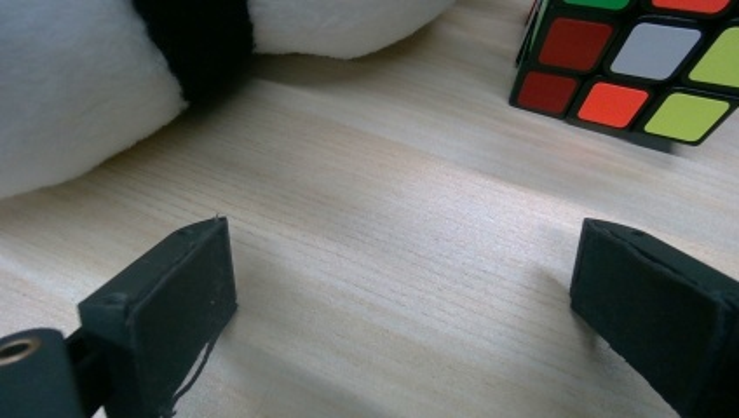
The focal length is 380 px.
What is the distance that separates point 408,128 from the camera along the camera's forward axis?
0.410 ft

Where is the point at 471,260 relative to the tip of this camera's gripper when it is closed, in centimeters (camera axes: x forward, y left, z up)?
(-0.9, -1.9, -0.8)

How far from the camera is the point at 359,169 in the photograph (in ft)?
0.385

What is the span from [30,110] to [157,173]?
0.047 m

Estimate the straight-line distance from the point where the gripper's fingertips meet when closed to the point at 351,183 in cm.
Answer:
2.0

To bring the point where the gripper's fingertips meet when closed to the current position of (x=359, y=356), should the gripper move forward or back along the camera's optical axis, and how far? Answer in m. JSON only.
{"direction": "back", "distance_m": 0.020}

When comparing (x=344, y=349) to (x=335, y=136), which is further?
(x=335, y=136)

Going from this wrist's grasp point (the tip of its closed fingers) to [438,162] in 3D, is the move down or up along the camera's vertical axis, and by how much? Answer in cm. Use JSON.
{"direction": "up", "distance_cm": 2.1}

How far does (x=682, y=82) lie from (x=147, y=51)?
0.131 metres

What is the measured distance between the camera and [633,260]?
2.67 inches

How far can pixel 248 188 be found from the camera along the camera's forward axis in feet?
0.375

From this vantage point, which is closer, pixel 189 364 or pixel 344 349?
pixel 189 364

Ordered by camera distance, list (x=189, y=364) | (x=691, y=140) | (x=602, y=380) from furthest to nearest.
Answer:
(x=691, y=140) > (x=602, y=380) > (x=189, y=364)

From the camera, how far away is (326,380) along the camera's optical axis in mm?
90

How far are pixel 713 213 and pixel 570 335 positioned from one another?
0.198ft

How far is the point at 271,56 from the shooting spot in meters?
0.141

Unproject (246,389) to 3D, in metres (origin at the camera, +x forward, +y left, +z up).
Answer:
(0.089, 0.029, -0.043)

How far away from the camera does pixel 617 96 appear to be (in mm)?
109

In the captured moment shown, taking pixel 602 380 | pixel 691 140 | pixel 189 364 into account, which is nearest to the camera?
pixel 189 364

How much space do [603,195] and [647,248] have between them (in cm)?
5.0

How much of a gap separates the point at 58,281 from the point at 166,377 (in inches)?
2.61

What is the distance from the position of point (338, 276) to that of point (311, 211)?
0.070 feet

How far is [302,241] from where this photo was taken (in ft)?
0.349

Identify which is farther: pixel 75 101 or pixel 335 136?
pixel 335 136

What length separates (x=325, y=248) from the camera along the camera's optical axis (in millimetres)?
105

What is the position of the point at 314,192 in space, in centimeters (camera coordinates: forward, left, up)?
(11.4, 1.6, 0.5)

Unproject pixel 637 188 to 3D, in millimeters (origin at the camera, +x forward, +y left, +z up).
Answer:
(114, -81, 6)
